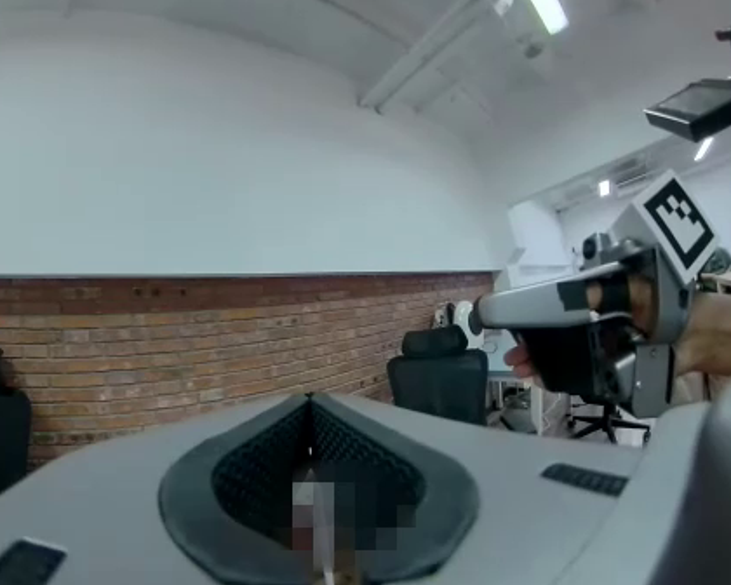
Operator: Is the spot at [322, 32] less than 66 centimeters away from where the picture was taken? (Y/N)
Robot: N.
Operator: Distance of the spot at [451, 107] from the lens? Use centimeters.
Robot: It's about 259.9 centimeters away.
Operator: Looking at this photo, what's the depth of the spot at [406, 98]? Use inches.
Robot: About 93.7 inches from the camera.
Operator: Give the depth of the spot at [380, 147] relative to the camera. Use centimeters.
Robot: The depth is 190.6 centimeters.
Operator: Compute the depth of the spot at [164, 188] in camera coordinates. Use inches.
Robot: Its depth is about 32.9 inches.
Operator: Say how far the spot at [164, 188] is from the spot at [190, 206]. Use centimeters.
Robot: 13.7 centimeters or so.
